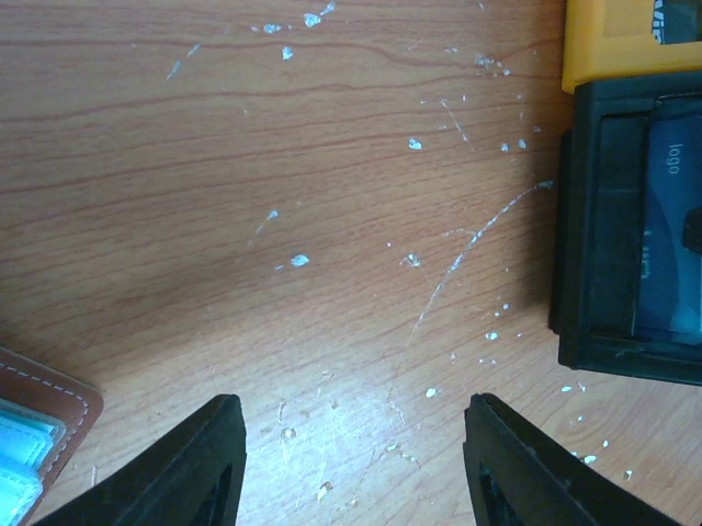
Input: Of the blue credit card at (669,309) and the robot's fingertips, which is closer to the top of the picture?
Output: The blue credit card at (669,309) is closer to the top edge than the robot's fingertips.
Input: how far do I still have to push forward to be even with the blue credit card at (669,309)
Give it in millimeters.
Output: 73 mm in the pointing direction.
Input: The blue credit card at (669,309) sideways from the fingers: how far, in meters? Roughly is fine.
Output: 0.12 m to the right, more or less.
